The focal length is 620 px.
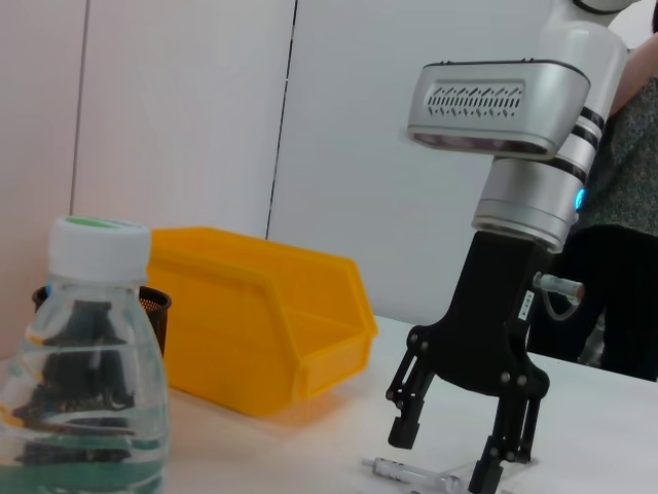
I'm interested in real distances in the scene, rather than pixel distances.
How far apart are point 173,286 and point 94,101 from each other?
0.716ft

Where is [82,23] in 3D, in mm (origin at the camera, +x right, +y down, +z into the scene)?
(-218, -207, 577)

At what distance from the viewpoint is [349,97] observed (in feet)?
2.991

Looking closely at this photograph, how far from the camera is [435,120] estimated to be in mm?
351

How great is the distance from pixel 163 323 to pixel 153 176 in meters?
0.339

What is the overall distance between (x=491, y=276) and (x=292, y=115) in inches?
25.09

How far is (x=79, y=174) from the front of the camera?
1.986ft

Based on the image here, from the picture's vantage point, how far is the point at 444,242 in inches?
34.53

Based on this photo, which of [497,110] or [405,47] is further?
[405,47]

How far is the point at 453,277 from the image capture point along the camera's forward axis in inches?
34.47

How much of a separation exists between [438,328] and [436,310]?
51.7cm

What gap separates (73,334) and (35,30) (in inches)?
16.64

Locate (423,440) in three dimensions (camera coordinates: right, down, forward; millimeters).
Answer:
(81, 153, 504)

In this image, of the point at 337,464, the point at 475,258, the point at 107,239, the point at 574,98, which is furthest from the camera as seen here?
the point at 337,464

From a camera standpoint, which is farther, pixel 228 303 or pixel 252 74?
pixel 252 74

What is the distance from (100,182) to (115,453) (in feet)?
1.541

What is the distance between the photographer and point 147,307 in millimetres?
436

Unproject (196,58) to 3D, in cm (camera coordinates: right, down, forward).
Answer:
(-14.6, -22.4, 73.6)

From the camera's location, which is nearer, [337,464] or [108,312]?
[108,312]

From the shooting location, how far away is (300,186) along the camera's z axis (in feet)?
3.111

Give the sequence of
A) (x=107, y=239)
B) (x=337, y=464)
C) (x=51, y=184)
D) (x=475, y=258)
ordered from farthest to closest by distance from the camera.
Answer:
(x=51, y=184) > (x=337, y=464) > (x=475, y=258) > (x=107, y=239)

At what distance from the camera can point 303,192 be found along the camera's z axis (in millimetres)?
947

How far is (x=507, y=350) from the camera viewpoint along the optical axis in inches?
13.85
